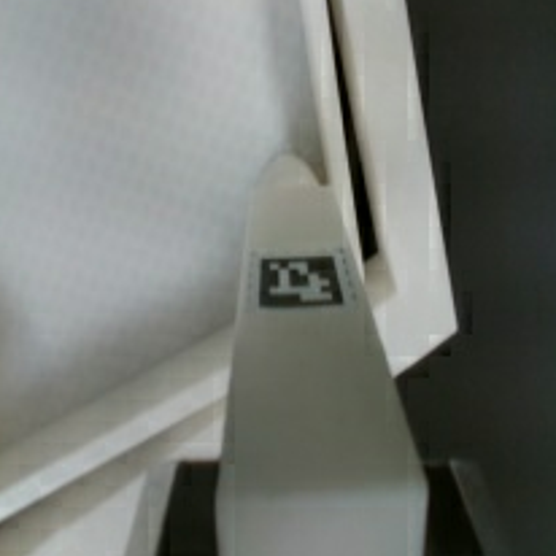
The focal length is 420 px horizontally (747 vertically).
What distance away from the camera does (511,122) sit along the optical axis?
0.193m

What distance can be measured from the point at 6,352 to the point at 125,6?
0.345ft

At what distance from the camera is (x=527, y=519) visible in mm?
235

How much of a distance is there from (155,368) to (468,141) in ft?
0.514

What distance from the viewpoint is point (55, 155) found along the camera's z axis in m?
0.183

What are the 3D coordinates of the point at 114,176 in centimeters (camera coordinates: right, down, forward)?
(-7.1, -2.5, 18.6)

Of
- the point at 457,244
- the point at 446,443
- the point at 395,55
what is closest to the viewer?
the point at 395,55

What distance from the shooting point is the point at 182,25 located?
17.6 centimetres

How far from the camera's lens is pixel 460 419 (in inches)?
8.70

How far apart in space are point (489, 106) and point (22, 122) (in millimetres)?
203

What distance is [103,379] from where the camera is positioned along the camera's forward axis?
0.203 m

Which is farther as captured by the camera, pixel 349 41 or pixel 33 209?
pixel 33 209

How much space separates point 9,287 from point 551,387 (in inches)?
10.41

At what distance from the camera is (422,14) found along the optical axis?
182mm

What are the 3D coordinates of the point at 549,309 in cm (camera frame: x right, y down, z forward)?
(13.5, 0.9, 21.2)

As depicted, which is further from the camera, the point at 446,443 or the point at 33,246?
the point at 446,443

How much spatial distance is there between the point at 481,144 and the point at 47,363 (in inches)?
8.19

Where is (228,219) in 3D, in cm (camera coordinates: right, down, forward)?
(-2.3, -1.5, 19.2)

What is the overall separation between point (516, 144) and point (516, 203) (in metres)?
0.016

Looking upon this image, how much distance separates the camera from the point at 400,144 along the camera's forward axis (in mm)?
165

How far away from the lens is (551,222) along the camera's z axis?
0.668 feet

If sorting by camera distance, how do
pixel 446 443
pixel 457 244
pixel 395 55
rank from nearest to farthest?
pixel 395 55 → pixel 457 244 → pixel 446 443

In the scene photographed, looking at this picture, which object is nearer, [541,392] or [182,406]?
[182,406]
